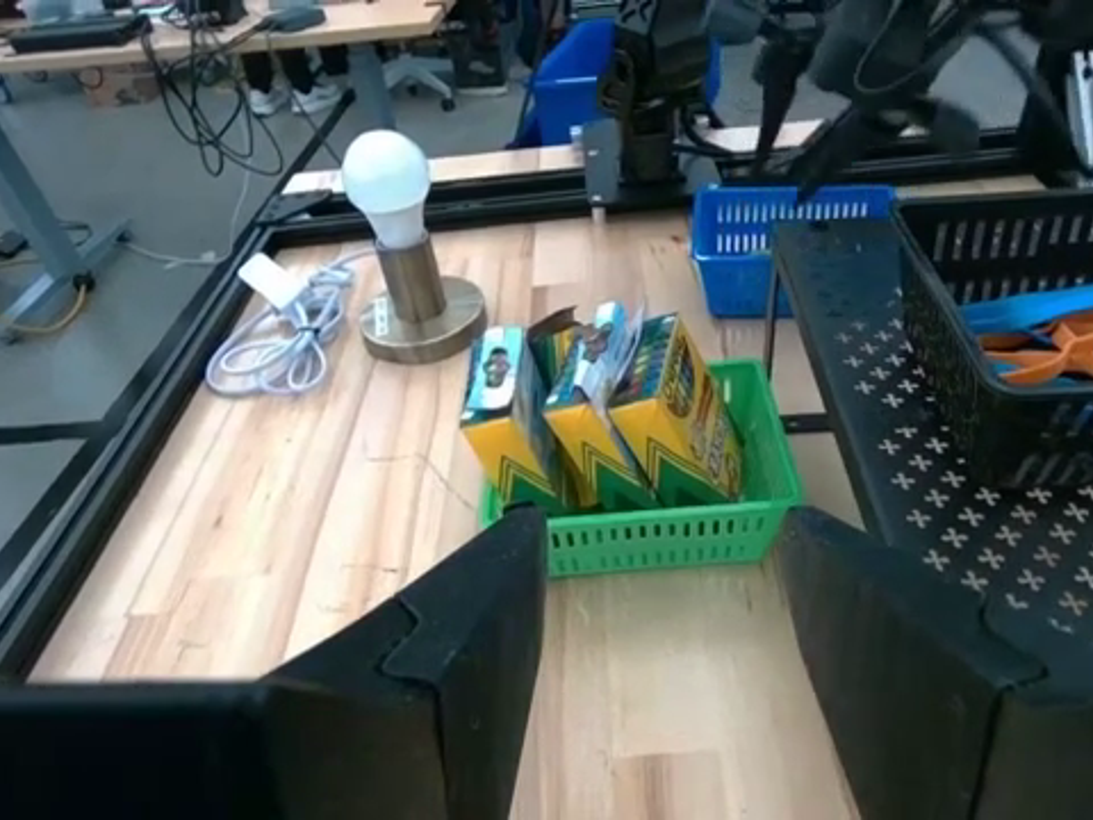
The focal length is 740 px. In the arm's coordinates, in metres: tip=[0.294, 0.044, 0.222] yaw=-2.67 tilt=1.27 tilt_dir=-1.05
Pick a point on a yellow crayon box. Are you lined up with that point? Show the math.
Yellow crayon box: at (670, 408)
Spot straight below the gripper: below the picture
Offset right in the picture ≈ 0.002 m
Offset up in the picture ≈ 0.206 m
Picture right, in the arm's axes = (cos(yaw), sin(yaw)) = (cos(-2.67), sin(-2.67)) = (-0.891, -0.454)
Picture up, in the arm's axes = (-sin(yaw), cos(yaw)) = (0.454, -0.891)
Move = offset right · picture right + offset up · picture up = 0.002 · (-0.891, -0.454) + 0.206 · (0.454, -0.891) = (0.092, -0.184) m
New position = tip + move = (0.294, 0.044) + (0.092, -0.184) = (0.386, -0.140) m
Distance to move = √(0.092² + (-0.184)²) = 0.206 m
Lined up (within 0.02 m)? 0.206 ≥ 0.02, so no
